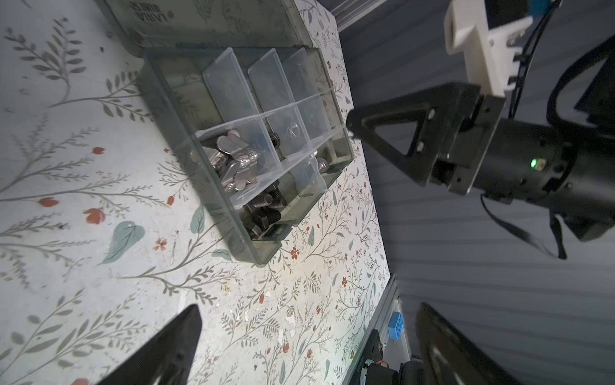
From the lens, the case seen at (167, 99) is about 17.0 cm away.
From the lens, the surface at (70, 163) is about 15.4 cm away.
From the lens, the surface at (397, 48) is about 55.5 cm away.
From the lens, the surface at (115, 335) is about 16.1 cm away.
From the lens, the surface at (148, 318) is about 17.7 cm away.
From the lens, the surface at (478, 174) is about 17.3 cm away.
